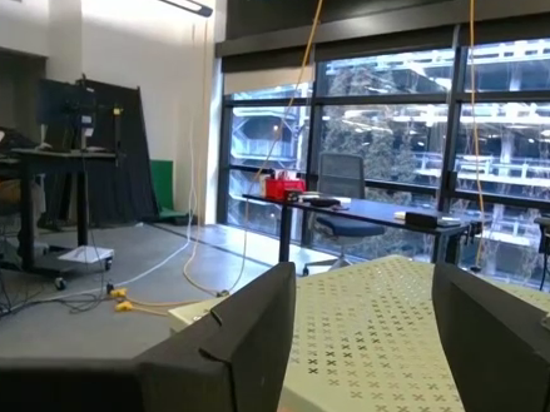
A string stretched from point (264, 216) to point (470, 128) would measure 2.4 metres.
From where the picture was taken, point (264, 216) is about 4.6 metres away.
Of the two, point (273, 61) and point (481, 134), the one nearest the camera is point (481, 134).
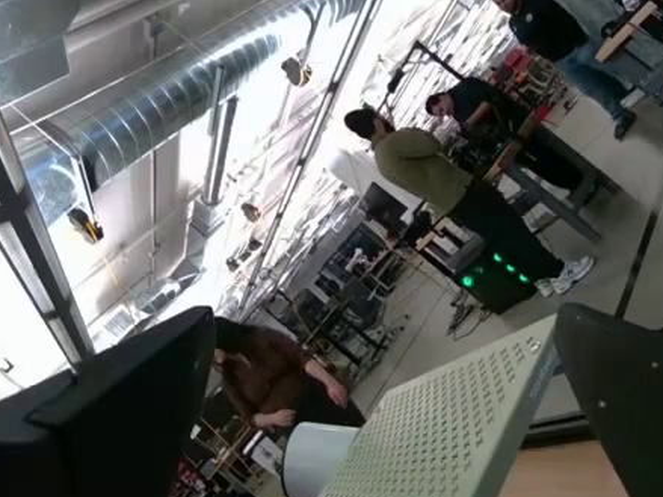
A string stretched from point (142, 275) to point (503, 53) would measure 4.0 metres.
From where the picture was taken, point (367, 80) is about 4.8 metres away.
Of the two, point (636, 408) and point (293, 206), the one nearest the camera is point (636, 408).
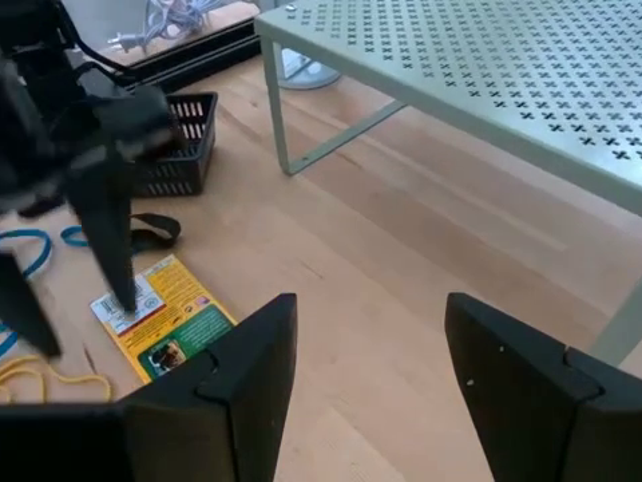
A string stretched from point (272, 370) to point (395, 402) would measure 0.2 metres.
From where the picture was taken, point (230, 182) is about 0.4 metres away.
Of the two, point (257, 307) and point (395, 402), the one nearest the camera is point (395, 402).
